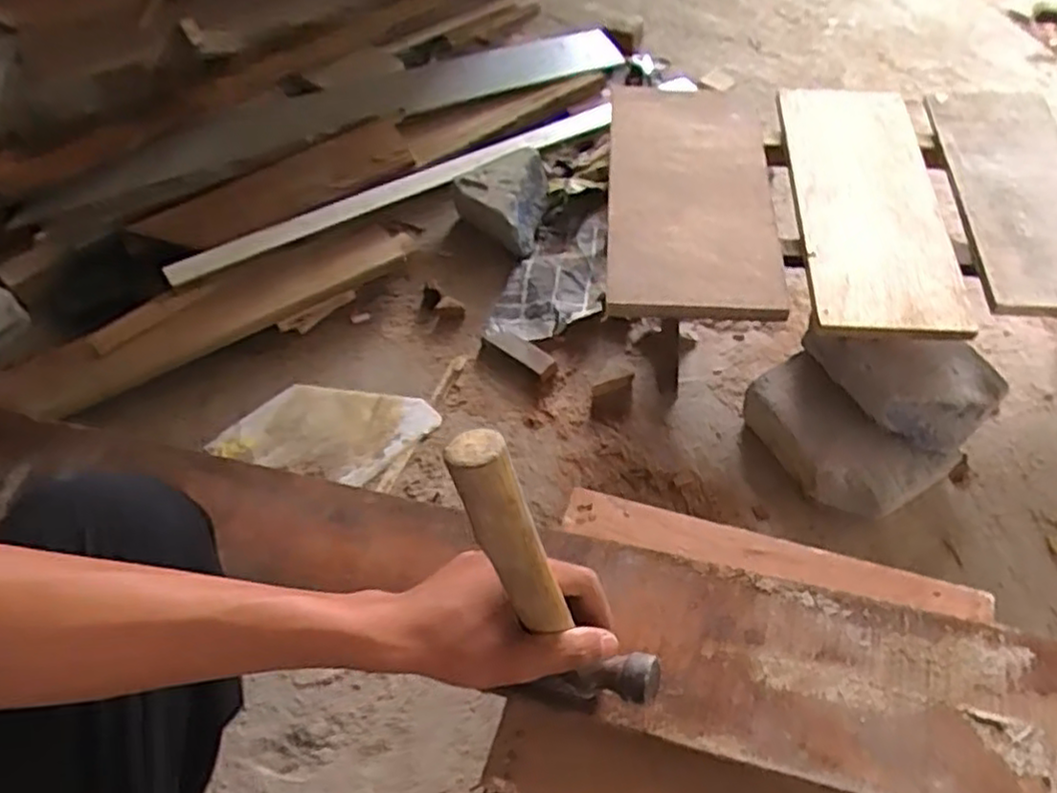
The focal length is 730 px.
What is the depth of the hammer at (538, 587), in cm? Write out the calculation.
Edges: (454, 437), (641, 705)
Actual span across the view ≈ 17.5 cm
Apparent span = √((641 - 454)² + (705 - 437)²) = 327 px
Depth = focal length × actual span / apparent span = 730 × 17.5 / 327 = 39.1 cm
